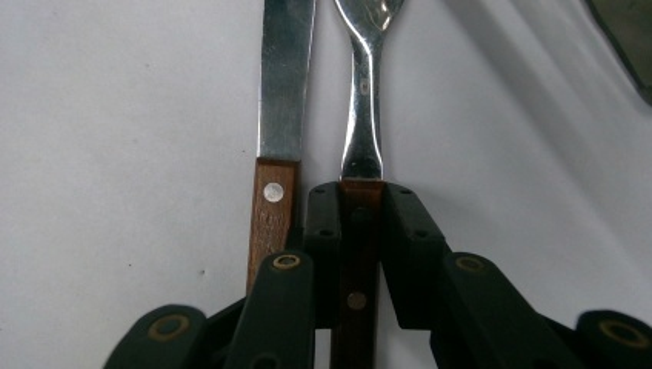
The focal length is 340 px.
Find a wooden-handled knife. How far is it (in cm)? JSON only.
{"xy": [288, 19], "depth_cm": 9.5}
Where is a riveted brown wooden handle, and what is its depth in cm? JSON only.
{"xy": [277, 172], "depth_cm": 9.7}
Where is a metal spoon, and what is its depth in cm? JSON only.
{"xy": [369, 19], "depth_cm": 9.5}
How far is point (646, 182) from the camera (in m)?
0.105
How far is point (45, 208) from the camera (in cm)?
10.8
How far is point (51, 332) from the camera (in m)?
0.117
